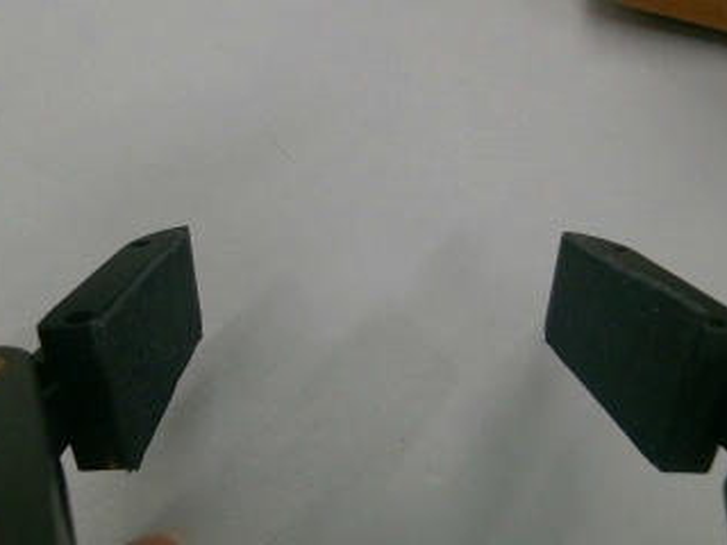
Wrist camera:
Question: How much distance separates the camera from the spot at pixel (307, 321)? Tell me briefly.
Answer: It's 123 millimeters away.

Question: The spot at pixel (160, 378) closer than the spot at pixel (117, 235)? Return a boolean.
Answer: True

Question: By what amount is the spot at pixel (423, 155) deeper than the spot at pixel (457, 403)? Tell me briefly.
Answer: Around 32 millimeters deeper.

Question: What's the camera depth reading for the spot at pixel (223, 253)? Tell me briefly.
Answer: Its depth is about 129 millimeters.

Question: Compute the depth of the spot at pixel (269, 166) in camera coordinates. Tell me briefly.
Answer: 143 millimeters, roughly.

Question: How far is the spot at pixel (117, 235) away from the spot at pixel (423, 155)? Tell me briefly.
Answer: Around 90 millimeters, point to point.

